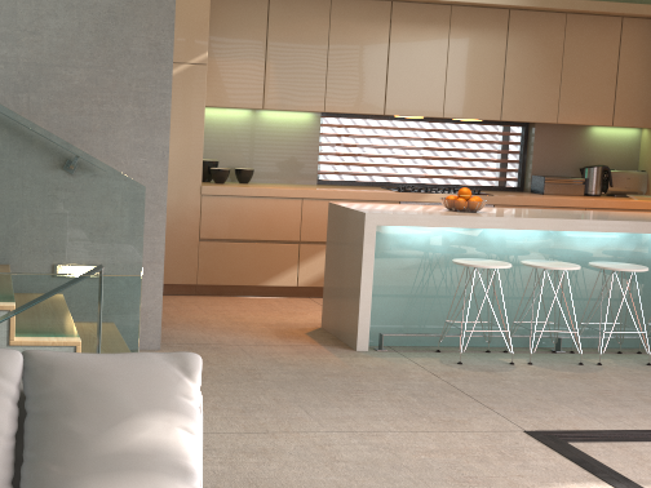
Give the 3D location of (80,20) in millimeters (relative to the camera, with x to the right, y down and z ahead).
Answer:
(-1453, -1336, 6684)

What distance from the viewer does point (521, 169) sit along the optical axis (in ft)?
35.1

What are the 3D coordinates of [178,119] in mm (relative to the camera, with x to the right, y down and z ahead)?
(-1160, -988, 8974)

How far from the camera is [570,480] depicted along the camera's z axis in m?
5.02

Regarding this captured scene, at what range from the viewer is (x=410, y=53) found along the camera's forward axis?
970cm

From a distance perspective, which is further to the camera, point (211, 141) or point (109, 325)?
point (211, 141)

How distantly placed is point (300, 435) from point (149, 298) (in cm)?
197

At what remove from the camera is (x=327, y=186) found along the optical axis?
9.87 meters

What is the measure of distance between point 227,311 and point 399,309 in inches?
59.8

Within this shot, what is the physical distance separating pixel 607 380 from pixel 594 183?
3717mm

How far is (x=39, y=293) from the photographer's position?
342 centimetres

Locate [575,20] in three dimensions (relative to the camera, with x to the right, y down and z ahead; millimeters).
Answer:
(2125, -1922, 10085)

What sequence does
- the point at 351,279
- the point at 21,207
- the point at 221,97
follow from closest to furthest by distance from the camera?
the point at 21,207 < the point at 351,279 < the point at 221,97

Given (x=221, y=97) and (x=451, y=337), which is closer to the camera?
(x=451, y=337)

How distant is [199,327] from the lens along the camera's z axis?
25.9 feet

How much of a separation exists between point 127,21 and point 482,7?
4.03m

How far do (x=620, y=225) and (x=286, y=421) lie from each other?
3.27m

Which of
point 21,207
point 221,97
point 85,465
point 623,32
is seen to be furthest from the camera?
point 623,32

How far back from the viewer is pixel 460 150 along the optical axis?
34.5ft

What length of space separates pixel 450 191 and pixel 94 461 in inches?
293

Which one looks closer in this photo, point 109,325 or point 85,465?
point 85,465

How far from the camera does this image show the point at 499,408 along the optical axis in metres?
6.20

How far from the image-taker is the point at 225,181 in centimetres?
945
